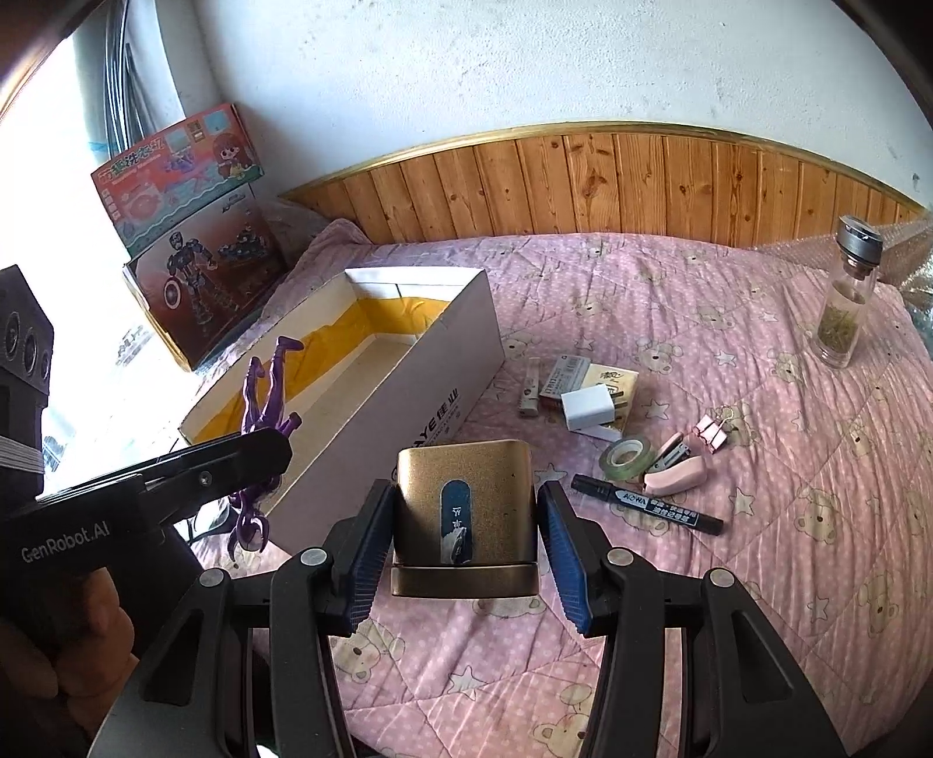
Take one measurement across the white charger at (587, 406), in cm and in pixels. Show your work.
Physical size ≈ 3.5 cm
Opposite edges: (583, 388), (593, 427)
Size in pixels = √((593 − 583)² + (427 − 388)²) = 40 px
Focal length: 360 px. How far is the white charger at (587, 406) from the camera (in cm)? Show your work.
Distance = focal length × physical size ÷ size in pixels = 360 × 3.5 ÷ 40 = 31.5 cm
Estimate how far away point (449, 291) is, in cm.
38.5
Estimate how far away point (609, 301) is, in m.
0.463
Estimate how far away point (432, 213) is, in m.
0.743
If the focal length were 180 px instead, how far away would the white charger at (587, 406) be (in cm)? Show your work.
Distance = focal length × physical size ÷ size in pixels = 180 × 3.5 ÷ 40 = 15.8 cm
